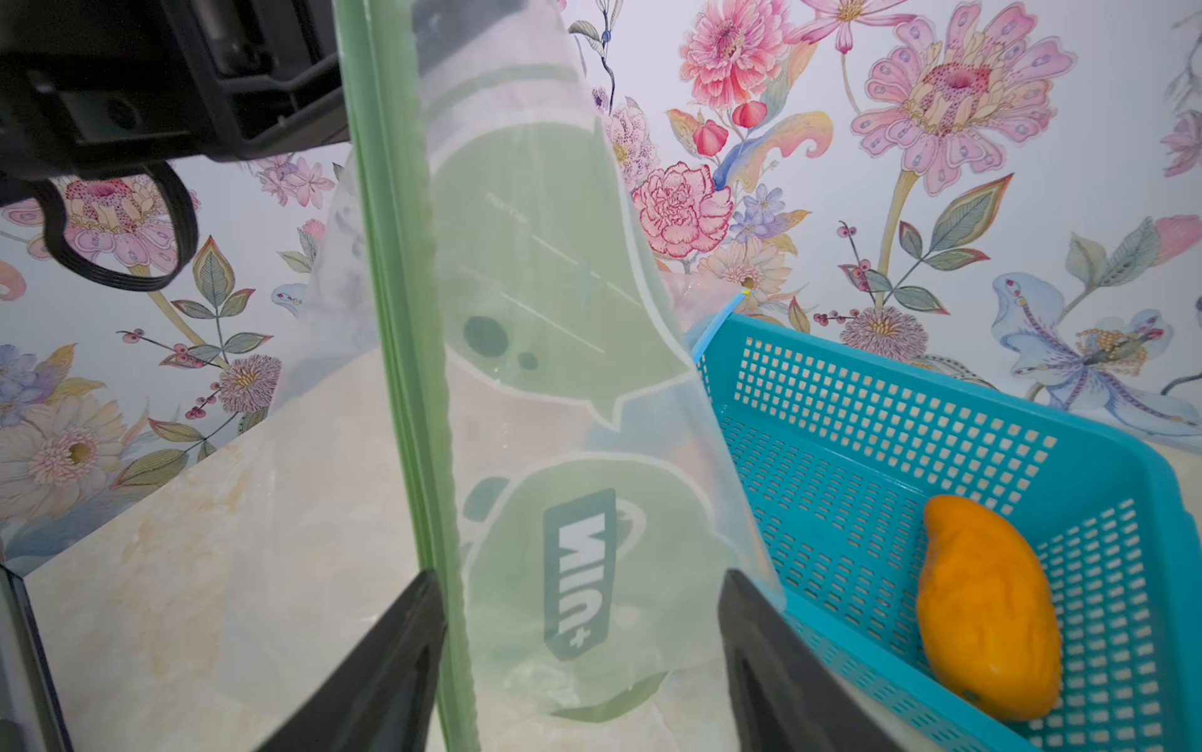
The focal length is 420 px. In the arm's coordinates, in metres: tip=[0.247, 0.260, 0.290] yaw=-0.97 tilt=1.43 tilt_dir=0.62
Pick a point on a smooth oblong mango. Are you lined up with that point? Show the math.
Smooth oblong mango: at (989, 605)
Going straight down, the gripper lands: below the picture
Error right in the picture ≈ 0.233 m
Error up in the picture ≈ 0.092 m
Picture right, in the arm's axes = (cos(yaw), sin(yaw)) = (cos(-0.97), sin(-0.97)) = (0.565, -0.825)
Picture up, in the arm's axes = (-sin(yaw), cos(yaw)) = (0.825, 0.565)
Move = error right × picture right + error up × picture up = 0.233 × (0.565, -0.825) + 0.092 × (0.825, 0.565) = (0.208, -0.140) m
Goal = tip + move = (0.247, 0.260) + (0.208, -0.140) = (0.455, 0.120) m
Length of the move = √(0.208² + (-0.140)²) = 0.251 m
Lined up (within 0.02 m)? 0.251 ≥ 0.02, so no
